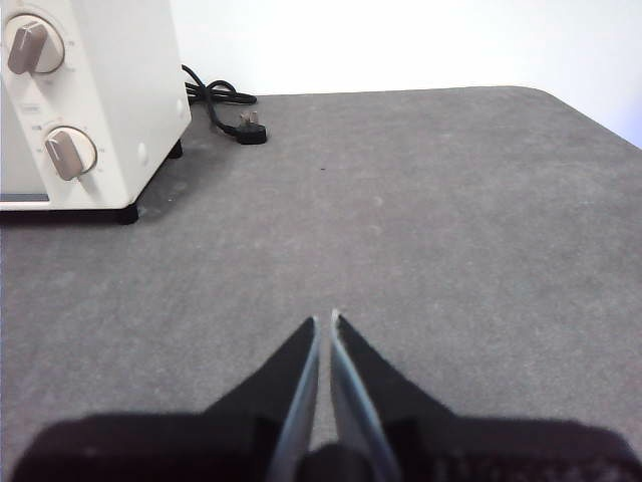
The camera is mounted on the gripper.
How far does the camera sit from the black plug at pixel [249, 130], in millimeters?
562mm
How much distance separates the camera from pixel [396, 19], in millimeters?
675mm
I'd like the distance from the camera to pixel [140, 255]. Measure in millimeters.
364mm
